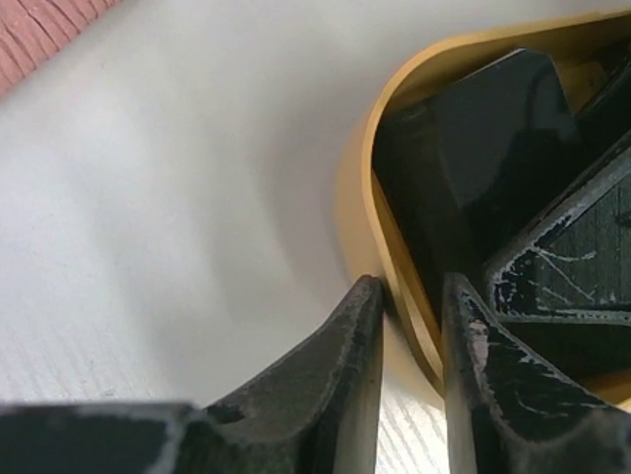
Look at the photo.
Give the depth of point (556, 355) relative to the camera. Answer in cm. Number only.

15.6

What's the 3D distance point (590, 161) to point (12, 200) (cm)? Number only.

14.5

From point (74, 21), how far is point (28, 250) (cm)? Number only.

5.7

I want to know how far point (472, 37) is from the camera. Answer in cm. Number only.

15.4

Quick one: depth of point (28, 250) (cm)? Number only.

16.9

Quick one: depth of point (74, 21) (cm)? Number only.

16.3

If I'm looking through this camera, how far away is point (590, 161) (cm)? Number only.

15.3

